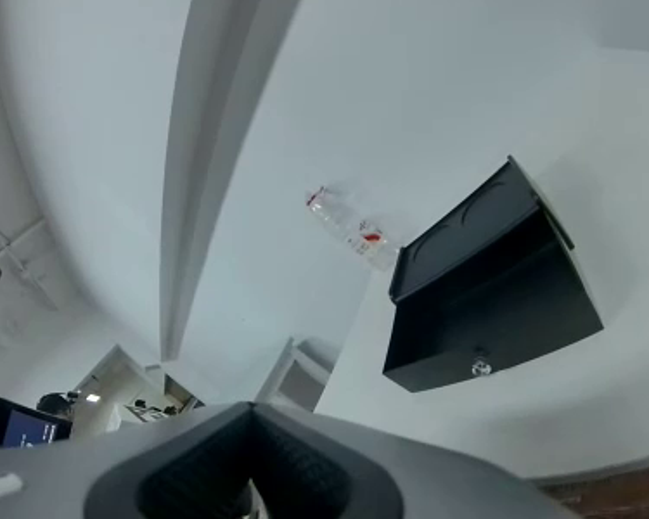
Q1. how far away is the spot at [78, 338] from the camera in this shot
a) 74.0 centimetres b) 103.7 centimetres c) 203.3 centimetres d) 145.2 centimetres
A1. c

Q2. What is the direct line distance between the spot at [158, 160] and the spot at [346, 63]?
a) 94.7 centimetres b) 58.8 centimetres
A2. b

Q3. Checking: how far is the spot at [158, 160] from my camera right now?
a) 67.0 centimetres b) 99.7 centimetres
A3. a

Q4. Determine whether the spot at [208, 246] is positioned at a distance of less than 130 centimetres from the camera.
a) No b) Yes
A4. b

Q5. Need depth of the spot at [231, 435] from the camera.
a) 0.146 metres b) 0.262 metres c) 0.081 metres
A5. c

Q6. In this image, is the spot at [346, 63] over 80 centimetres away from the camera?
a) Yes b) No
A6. b

